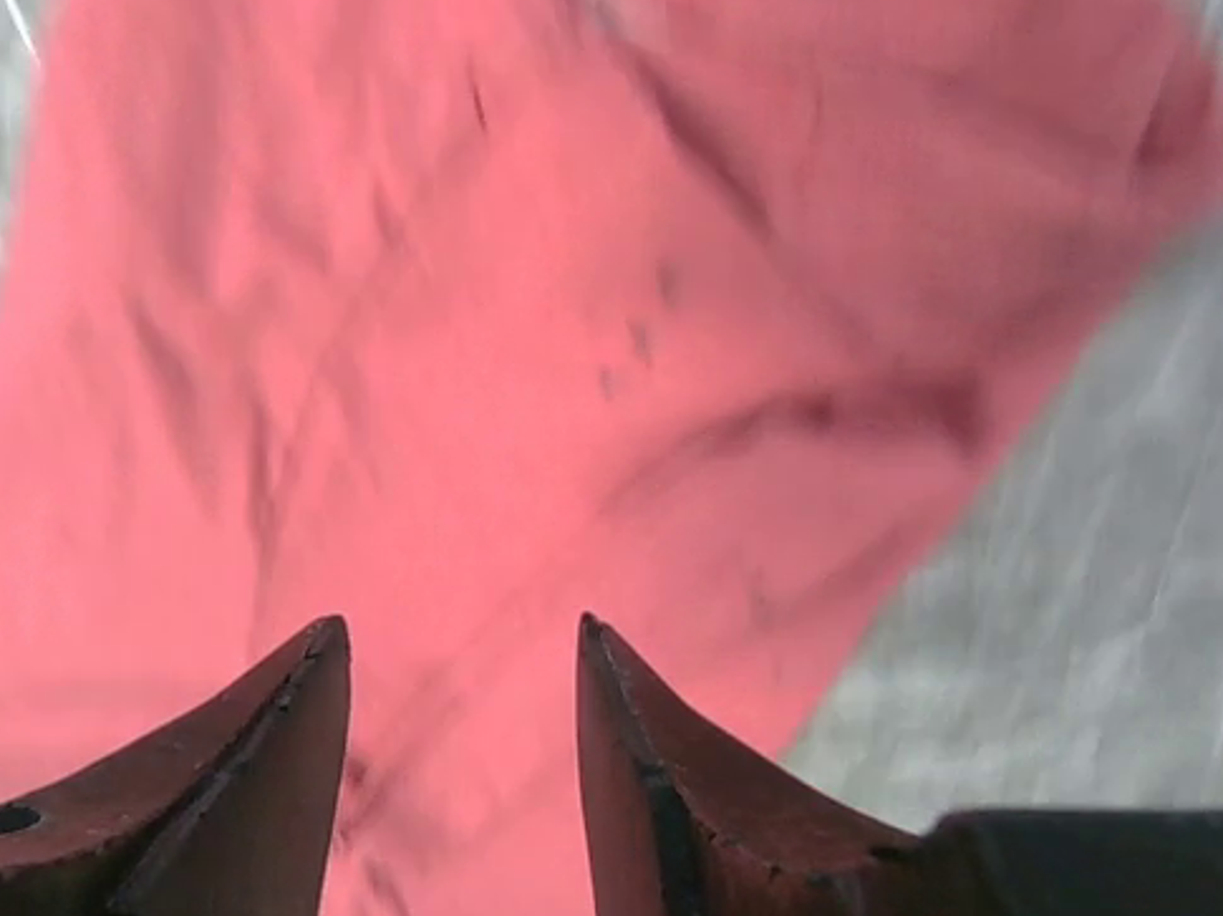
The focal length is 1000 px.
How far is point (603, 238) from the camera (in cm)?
23.2
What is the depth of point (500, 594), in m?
0.266
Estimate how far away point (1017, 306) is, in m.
0.219
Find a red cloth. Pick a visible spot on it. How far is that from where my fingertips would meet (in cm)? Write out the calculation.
Where the fingertips would meet: pixel (459, 643), depth ~ 14.9 cm
Red cloth: pixel (487, 278), depth ~ 24.0 cm
Forward = object depth - fingertip depth = 24.0 - 14.9 = 9.1 cm
Right of the fingertips ~ 0.4 cm
Down from the fingertips ~ -7.7 cm
Total distance = sqrt(forward**2 + right**2 + down**2) = sqrt(9.1**2 + 0.4**2 + (-7.7)**2) = 11.9 cm
